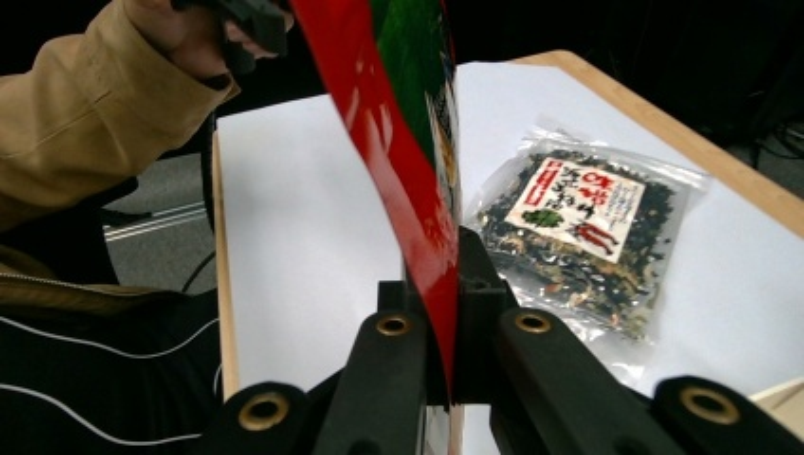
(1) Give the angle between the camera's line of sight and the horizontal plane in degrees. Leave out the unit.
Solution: 47
